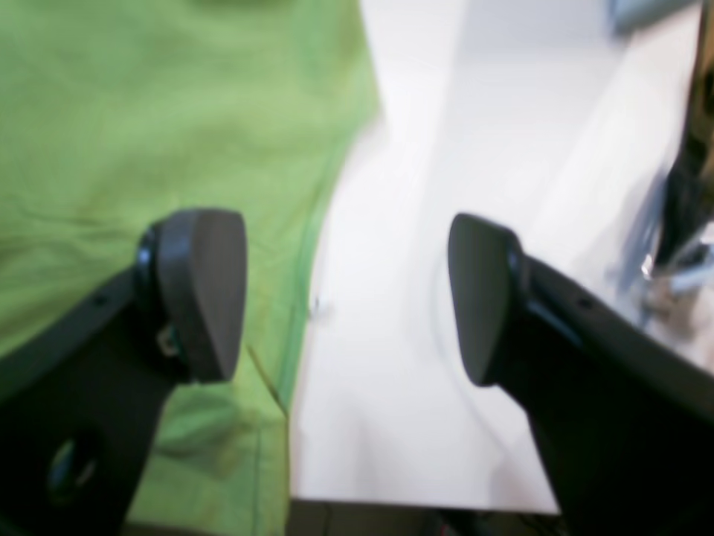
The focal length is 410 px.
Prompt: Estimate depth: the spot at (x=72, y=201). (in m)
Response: 0.188

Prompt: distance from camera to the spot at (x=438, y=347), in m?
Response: 0.260

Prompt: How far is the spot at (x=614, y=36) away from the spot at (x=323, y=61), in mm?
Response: 254

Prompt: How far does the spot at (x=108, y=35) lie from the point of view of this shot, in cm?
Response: 19.5

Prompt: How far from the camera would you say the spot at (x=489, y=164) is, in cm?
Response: 27.8

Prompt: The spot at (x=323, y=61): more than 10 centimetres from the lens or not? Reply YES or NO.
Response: YES

